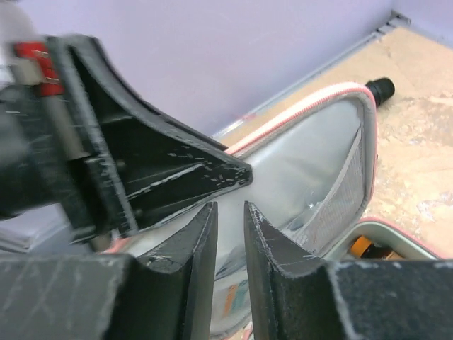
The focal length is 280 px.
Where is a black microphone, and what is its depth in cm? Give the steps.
Position in the image: (381, 88)
Opposite edges: (376, 79), (387, 99)
Size in pixels = sqrt((387 - 376)^2 + (99 - 79)^2) = 23 px
Actual size: about 4.1 cm
Distance from the camera = focal length * actual size / size in pixels = 280 * 4.1 / 23 = 49.9 cm
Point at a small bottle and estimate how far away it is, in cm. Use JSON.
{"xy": [364, 248], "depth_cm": 37.6}
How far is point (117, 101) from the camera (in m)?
0.123
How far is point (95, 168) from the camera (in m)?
0.126
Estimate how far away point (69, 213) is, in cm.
12.6
